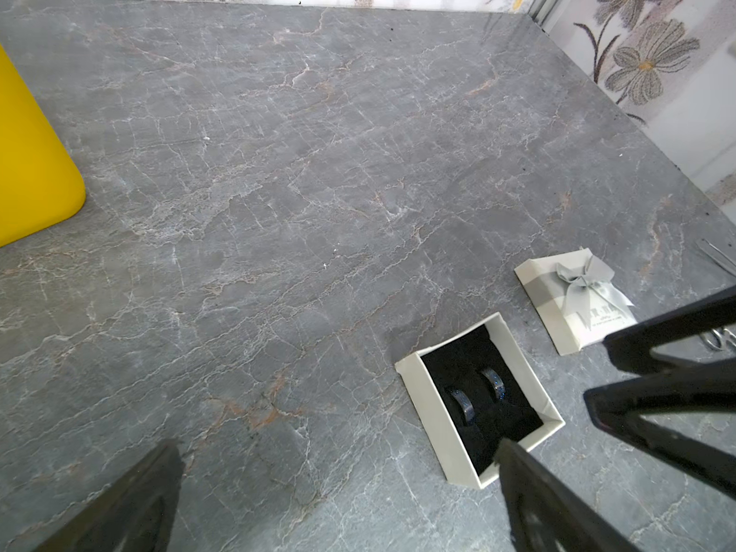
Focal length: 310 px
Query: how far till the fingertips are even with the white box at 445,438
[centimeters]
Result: 6 centimetres.
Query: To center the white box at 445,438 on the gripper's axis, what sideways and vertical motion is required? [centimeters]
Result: Right by 6 centimetres, down by 7 centimetres.
